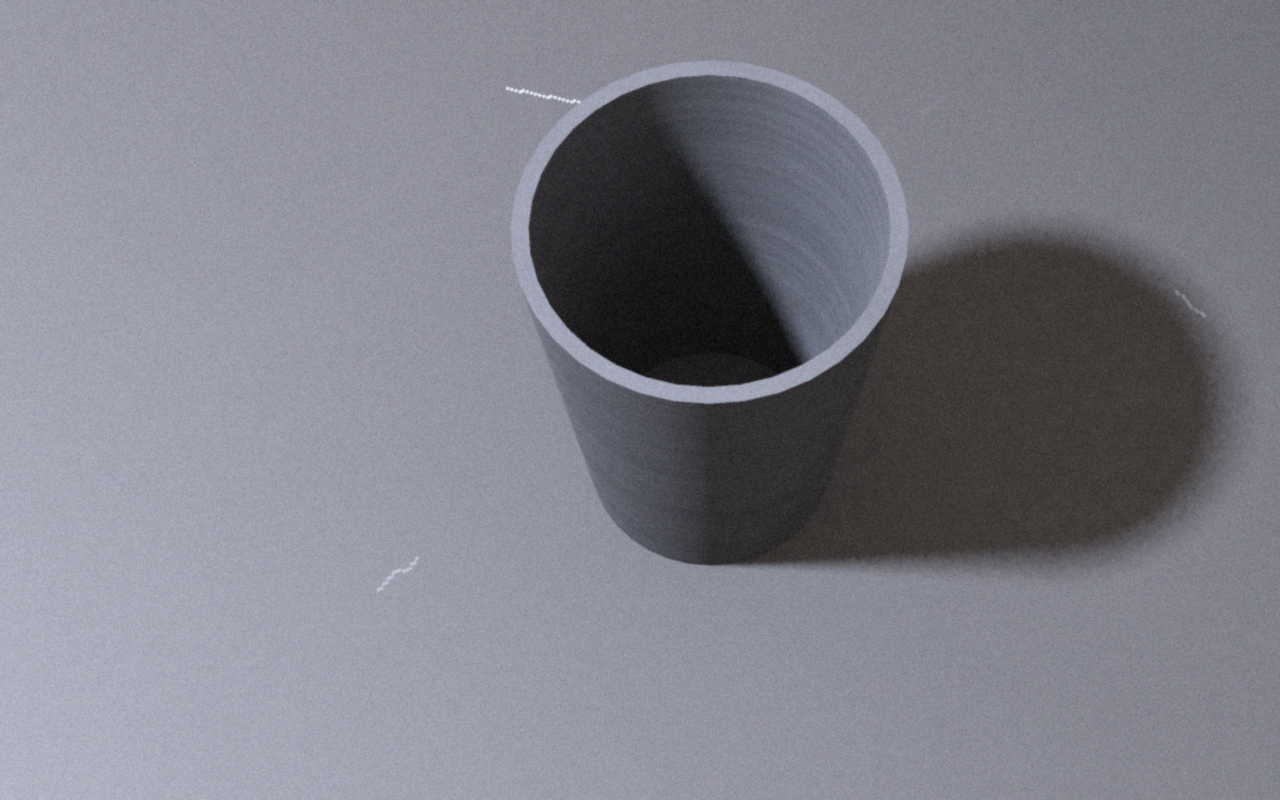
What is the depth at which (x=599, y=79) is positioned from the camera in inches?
24.43

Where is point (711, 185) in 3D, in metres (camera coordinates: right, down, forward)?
(0.013, -0.039, 0.542)

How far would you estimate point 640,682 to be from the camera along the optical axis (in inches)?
22.00

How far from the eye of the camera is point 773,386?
0.489 metres

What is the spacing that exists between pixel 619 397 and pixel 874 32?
15.8 cm

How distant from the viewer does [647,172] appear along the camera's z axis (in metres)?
0.536

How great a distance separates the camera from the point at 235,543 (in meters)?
0.574

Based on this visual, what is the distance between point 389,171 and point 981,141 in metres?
0.121

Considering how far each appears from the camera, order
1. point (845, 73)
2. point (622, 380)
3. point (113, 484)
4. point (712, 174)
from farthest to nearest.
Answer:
1. point (845, 73)
2. point (113, 484)
3. point (712, 174)
4. point (622, 380)

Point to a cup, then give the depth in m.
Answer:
(710,288), 0.568 m

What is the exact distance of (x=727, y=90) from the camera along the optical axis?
52.0cm

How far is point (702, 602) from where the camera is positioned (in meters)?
0.566

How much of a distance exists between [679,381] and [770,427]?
0.081 m

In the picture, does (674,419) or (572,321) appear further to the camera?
(572,321)

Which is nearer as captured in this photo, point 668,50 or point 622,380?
point 622,380

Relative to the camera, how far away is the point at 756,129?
52.7 cm

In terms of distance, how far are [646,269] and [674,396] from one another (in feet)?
0.242

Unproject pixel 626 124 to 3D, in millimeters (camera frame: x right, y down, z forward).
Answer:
(-2, -48, 523)
